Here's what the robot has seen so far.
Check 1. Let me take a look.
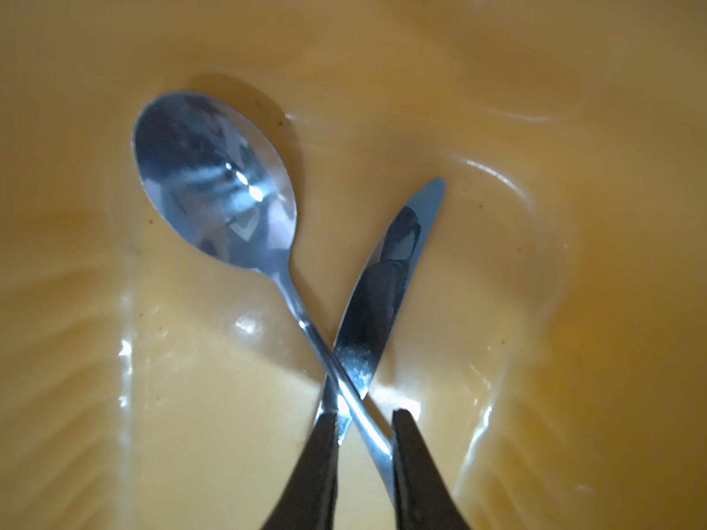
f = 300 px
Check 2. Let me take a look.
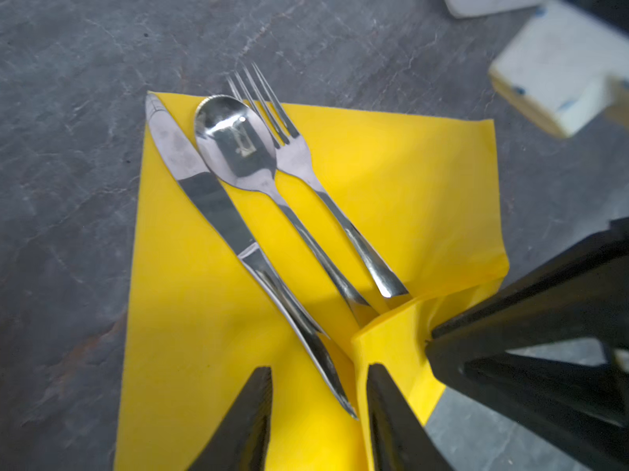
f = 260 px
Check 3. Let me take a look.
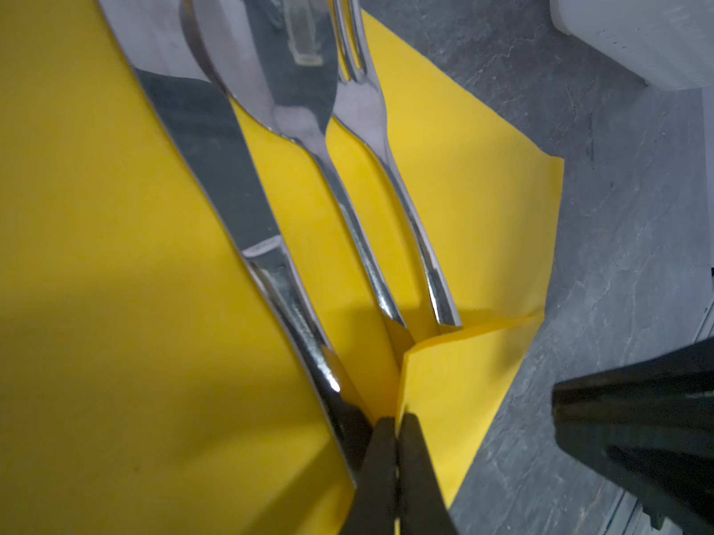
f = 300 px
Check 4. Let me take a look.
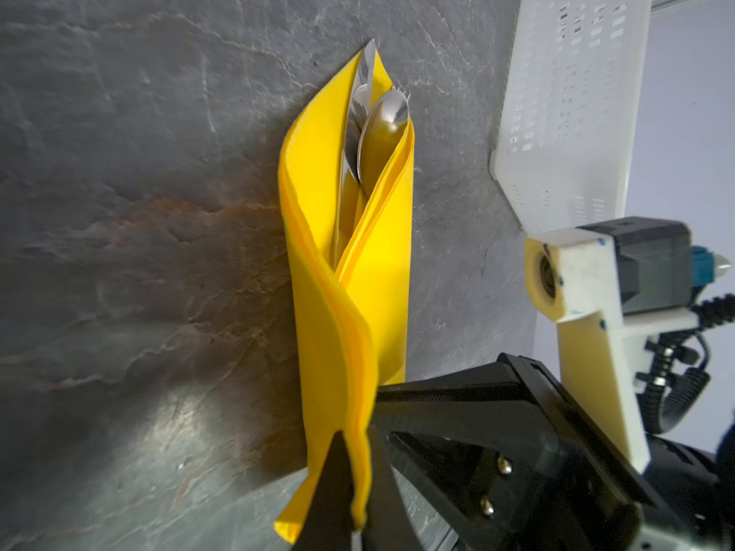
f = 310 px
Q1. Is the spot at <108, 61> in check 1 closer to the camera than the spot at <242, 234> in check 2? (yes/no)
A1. yes

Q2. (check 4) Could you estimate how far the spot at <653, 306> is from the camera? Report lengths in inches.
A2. 4.8 inches

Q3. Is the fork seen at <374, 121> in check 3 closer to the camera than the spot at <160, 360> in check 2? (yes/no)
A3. yes

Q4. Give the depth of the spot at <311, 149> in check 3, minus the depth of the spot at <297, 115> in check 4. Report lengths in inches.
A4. -1.4 inches

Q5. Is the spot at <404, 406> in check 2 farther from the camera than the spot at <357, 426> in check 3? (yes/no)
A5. no

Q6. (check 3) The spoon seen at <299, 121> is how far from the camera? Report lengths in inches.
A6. 3.4 inches

